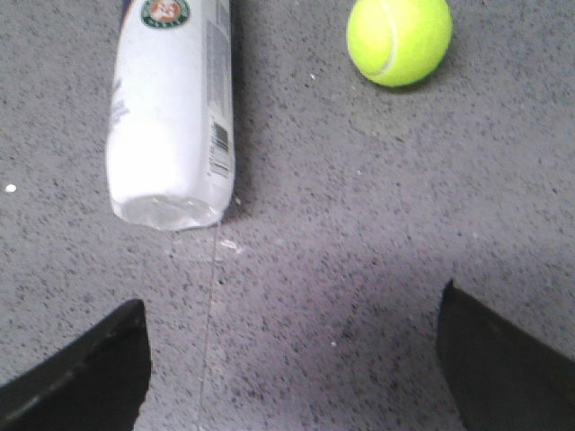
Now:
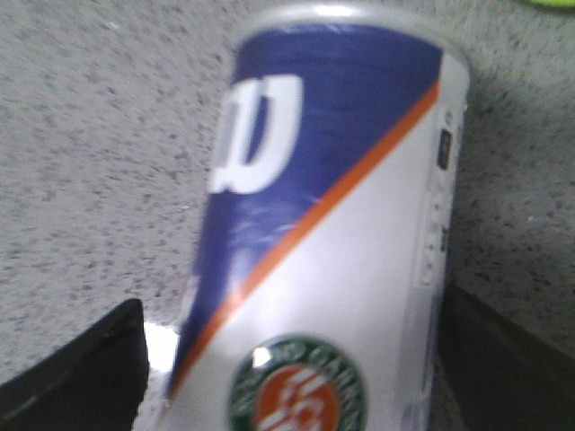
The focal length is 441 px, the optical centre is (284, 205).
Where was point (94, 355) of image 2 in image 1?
on the gripper
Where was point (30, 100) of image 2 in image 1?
[26, 26]
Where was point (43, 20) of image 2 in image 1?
out of view
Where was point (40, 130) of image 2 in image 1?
[33, 37]
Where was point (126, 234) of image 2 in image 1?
[87, 69]
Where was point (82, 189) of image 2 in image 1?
[59, 56]
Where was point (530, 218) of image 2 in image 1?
[283, 19]
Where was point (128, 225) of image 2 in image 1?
[88, 65]
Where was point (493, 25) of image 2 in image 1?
out of view
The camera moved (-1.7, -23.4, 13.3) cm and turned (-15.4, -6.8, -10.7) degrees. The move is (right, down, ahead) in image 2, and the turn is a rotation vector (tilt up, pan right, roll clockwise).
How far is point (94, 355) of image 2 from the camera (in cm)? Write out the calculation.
In image 1: it moves with the camera, so can't triangulate
Depth ≈ 8.7 cm
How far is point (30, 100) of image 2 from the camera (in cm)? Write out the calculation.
In image 1: (26, 26)
Lens distortion: small
With the camera's turn undone = (26, 26) rotated by (15.4, 6.8, 10.7) degrees = (107, -164)
Parallax in y = -164 - 100 = -264 px
Pixels from centre = -164 - 205 = -369 px
Depth = (focal length * move down - pixels from centre * move ahead) / parallax = (441 * (-23.4) - (-369) * 13.3) / (-264) = (-10319.4 - (-4907.7)) / (-264) = -5411.7 / (-264) = 20.5 cm
